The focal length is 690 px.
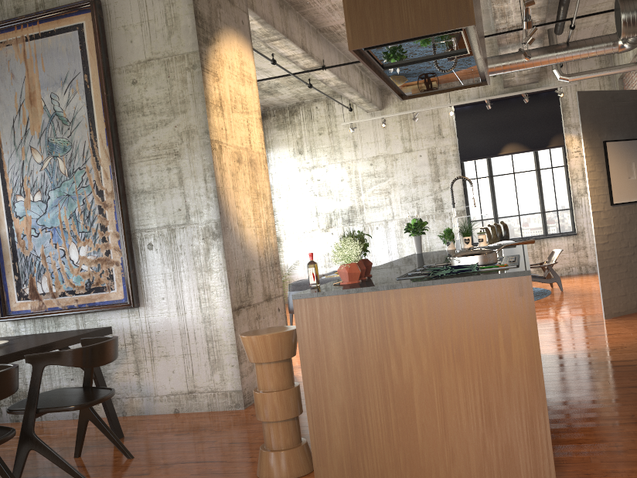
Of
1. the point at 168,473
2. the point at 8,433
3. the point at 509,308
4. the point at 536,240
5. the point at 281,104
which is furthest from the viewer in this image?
the point at 281,104

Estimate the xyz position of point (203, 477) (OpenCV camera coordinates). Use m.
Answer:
(-0.80, 1.66, 4.76)

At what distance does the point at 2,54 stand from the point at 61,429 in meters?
3.92

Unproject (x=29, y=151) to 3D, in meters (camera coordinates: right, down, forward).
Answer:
(-3.01, -0.91, 7.20)

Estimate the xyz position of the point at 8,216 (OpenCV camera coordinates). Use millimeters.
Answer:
(-3272, -232, 7296)

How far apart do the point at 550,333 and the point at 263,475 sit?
210 inches

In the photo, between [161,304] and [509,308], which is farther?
[161,304]

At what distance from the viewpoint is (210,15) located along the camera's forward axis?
7.05 meters

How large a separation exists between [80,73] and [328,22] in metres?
5.87

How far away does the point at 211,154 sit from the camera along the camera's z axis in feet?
21.9

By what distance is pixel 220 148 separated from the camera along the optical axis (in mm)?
6881

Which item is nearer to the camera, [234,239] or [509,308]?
[509,308]

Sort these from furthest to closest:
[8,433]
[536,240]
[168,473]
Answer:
[536,240], [168,473], [8,433]

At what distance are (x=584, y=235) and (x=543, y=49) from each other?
18.3 feet

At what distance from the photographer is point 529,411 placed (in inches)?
132

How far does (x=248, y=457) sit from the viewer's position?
200 inches

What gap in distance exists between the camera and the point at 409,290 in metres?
3.51

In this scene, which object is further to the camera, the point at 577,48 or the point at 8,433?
the point at 577,48

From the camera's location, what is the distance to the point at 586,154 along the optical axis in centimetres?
927

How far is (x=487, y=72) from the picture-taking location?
458 cm

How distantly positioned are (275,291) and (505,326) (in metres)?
4.70

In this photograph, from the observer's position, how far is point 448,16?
11.4 feet

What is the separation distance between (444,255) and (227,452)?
2.59 m
